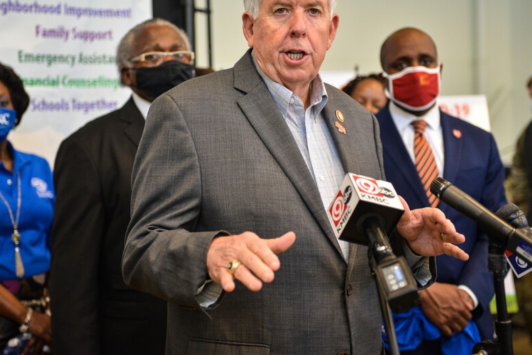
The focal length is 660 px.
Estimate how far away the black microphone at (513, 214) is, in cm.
172.6
